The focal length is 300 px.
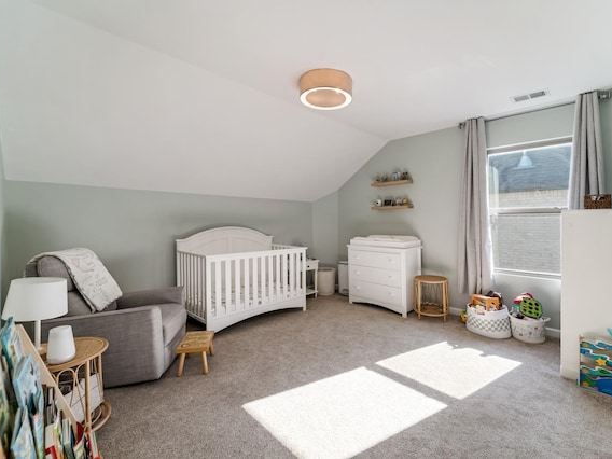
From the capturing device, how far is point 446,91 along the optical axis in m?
2.69

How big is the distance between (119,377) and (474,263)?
3526 mm

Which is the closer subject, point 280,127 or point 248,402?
point 248,402

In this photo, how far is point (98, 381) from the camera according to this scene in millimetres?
1865

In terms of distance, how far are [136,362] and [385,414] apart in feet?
5.59

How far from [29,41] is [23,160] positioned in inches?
42.2

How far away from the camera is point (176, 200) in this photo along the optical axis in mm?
3642

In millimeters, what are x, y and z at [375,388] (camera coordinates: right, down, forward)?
(493, 1118, 2087)

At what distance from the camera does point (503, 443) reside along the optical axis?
5.06 feet

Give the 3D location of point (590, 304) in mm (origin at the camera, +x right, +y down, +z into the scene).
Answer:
(2060, 540, 2074)

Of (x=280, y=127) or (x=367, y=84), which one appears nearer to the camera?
(x=367, y=84)

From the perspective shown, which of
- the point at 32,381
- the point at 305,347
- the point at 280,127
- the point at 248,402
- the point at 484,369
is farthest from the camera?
the point at 280,127

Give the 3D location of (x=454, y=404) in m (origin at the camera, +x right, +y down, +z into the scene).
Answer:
(0.95, 1.12, 1.88)

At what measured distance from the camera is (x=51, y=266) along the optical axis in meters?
2.11

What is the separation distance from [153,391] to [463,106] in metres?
3.70

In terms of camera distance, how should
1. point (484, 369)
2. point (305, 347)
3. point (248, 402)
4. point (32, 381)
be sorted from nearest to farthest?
point (32, 381)
point (248, 402)
point (484, 369)
point (305, 347)

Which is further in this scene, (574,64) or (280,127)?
(280,127)

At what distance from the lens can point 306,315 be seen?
376cm

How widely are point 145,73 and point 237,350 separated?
94.1 inches

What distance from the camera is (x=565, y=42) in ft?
6.37

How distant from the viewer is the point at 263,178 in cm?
410

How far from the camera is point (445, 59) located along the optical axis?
85.6 inches

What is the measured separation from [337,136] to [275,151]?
86cm
